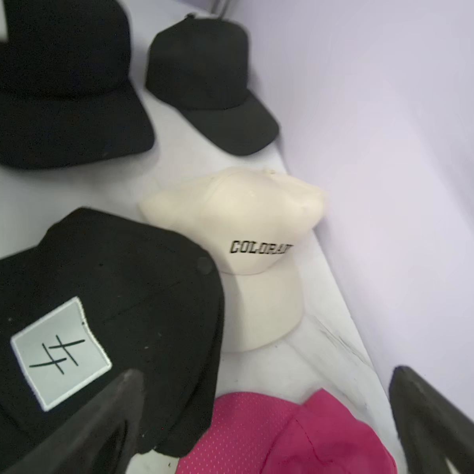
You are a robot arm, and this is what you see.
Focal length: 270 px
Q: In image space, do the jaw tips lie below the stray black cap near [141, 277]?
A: yes
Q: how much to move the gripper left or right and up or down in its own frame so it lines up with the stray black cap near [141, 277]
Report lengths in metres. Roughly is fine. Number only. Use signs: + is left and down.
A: 0.10, 0.03
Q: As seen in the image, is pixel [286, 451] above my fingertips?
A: no
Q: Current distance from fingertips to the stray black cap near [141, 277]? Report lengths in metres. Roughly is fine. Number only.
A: 0.15
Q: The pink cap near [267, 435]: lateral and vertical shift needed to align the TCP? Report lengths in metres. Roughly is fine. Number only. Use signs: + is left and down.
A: 0.00, 0.20
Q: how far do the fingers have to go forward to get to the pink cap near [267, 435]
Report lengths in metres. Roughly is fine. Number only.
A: 0.09
